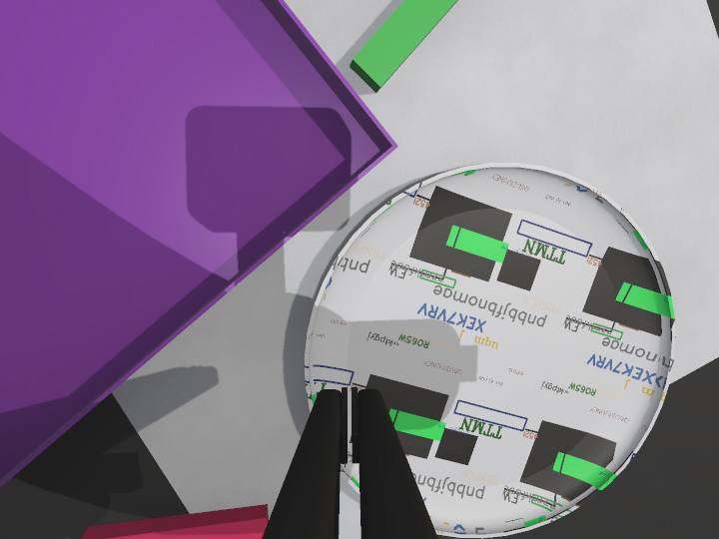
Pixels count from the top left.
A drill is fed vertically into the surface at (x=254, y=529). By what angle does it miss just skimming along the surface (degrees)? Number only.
90
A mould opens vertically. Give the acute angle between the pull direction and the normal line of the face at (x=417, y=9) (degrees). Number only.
0
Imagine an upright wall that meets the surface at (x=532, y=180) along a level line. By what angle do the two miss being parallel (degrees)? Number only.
60
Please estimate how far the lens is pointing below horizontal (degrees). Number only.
79
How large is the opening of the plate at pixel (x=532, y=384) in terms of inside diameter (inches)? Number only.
6
